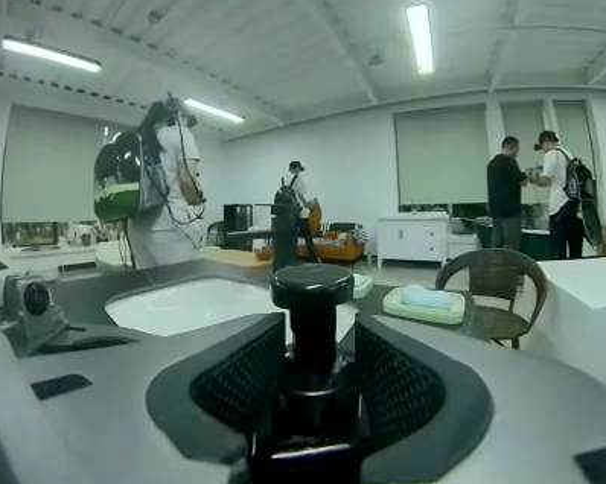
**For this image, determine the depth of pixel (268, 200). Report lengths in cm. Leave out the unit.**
469.6

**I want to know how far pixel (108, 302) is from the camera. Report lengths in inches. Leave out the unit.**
15.8

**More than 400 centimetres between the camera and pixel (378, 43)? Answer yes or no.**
no

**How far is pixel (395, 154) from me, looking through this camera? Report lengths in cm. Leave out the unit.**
344.5

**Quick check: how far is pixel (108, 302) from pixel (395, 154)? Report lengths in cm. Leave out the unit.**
393.2

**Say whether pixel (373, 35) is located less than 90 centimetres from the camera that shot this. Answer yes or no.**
no

